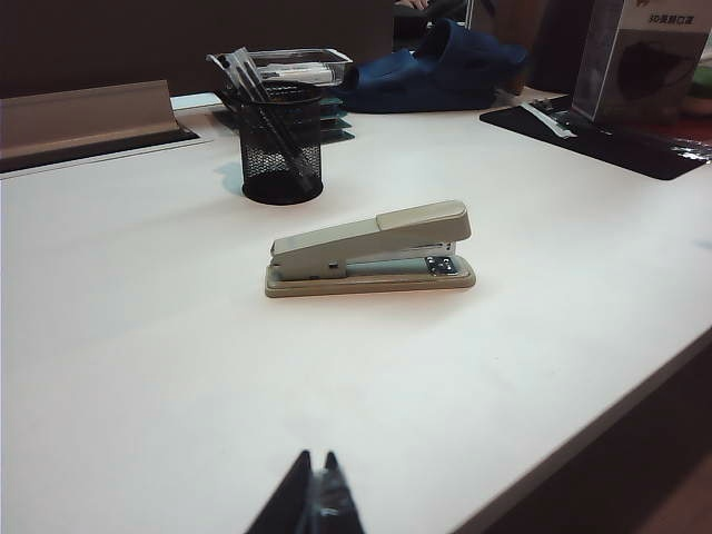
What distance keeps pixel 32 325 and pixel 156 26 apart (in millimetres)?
501

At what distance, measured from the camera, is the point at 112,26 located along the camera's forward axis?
649 millimetres

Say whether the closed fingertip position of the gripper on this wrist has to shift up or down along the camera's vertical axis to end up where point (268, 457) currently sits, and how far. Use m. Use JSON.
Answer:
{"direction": "down", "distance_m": 0.057}

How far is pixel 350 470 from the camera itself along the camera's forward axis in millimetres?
250

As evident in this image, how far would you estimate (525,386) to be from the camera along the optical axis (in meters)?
0.301

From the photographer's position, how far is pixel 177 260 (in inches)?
16.00

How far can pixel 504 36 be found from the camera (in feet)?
2.806

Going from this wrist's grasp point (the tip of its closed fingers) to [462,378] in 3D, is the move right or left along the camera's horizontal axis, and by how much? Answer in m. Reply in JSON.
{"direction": "right", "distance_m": 0.067}

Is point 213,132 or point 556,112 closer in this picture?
point 213,132

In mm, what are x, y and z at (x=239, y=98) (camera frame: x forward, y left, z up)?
(463, 115, 155)

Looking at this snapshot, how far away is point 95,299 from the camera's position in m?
0.360

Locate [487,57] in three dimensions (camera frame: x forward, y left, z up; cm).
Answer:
(76.6, -18.4, 31.9)

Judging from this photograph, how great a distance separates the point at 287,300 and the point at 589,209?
0.323 m

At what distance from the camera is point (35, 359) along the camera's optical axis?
30.8 centimetres

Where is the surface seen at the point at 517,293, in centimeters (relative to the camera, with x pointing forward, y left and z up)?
(38.1, -11.5, -1.9)

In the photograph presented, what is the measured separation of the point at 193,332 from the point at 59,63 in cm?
50.3

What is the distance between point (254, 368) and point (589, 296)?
250 millimetres

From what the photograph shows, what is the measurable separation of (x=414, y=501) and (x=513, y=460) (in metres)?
0.057

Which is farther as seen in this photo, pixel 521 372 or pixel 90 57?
pixel 90 57

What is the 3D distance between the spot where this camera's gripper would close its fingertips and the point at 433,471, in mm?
173

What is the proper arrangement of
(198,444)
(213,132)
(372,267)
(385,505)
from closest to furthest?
(385,505) < (198,444) < (372,267) < (213,132)

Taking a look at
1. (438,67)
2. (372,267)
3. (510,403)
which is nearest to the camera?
(510,403)

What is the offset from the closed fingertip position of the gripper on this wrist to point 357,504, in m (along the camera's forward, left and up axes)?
(0.140, -0.006, -0.071)

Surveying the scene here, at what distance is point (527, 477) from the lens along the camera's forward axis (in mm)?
252

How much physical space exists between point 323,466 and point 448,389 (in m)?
0.088

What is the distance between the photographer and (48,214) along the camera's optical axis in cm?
46.8

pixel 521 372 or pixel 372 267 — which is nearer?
pixel 521 372
